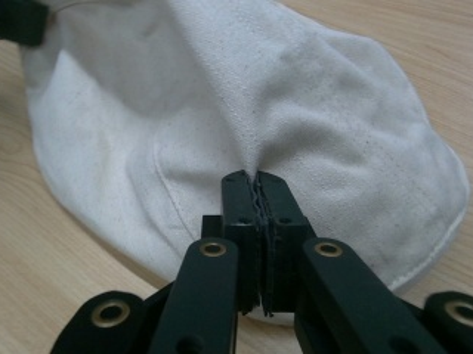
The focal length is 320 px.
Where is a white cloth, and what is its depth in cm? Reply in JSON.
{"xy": [189, 90], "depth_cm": 14.4}
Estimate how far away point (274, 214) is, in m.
0.082
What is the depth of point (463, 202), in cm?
15.3
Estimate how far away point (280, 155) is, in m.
0.127
